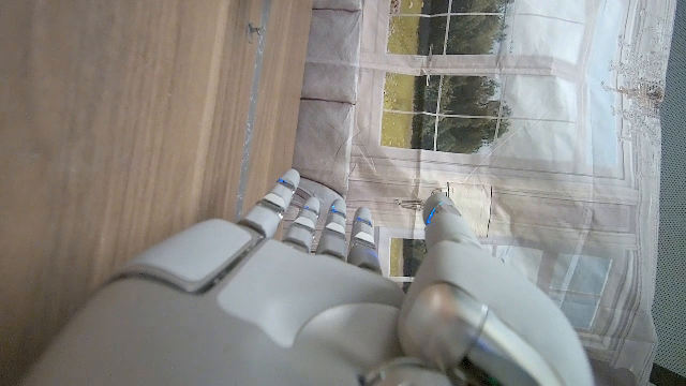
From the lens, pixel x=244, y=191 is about 25.7cm away.
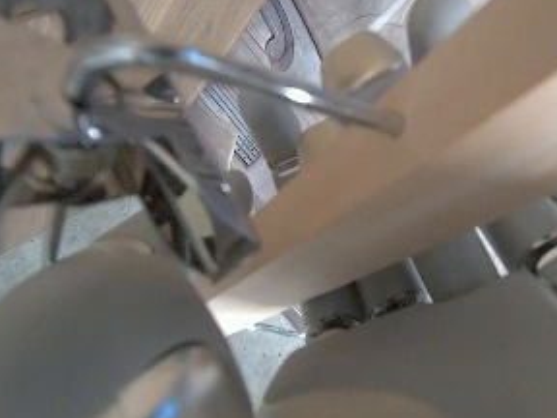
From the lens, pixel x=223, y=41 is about 60.1cm away.
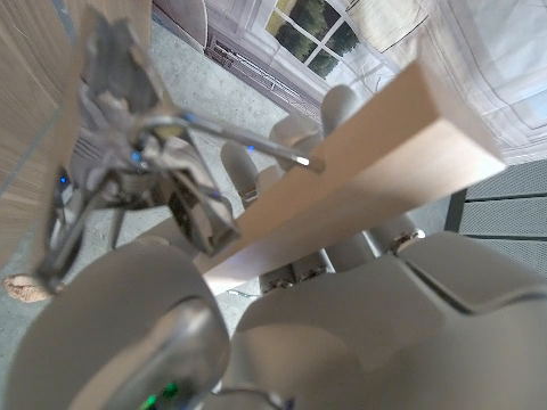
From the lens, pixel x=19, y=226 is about 59.5cm away.
